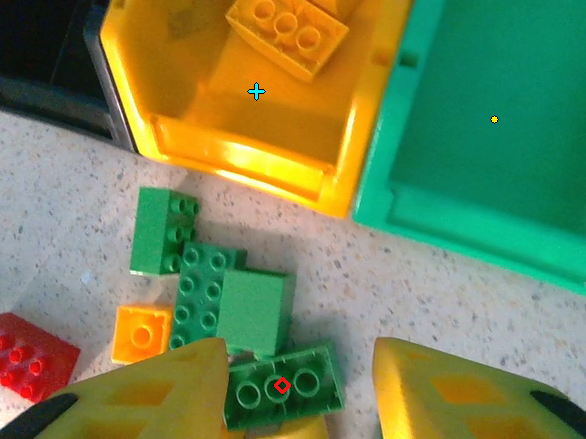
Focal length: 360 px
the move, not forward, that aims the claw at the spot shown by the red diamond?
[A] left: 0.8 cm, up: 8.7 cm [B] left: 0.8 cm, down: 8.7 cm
[B]
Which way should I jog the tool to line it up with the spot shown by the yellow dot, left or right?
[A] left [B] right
[B]
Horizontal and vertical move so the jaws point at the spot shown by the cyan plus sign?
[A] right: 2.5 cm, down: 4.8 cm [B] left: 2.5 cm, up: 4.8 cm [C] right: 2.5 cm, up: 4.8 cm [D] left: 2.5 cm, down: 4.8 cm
[B]
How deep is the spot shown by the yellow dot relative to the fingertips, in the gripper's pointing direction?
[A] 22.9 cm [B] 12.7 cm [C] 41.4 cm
[B]
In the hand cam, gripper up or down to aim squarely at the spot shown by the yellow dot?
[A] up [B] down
[A]
